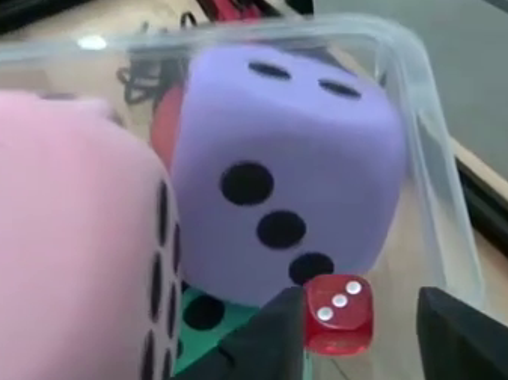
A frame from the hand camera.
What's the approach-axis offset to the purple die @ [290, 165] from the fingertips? 57 millimetres
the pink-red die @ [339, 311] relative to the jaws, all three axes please 5 millimetres to the left, 3 millimetres down, 2 millimetres forward
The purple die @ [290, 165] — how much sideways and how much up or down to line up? 19 millimetres to the left, 18 millimetres up
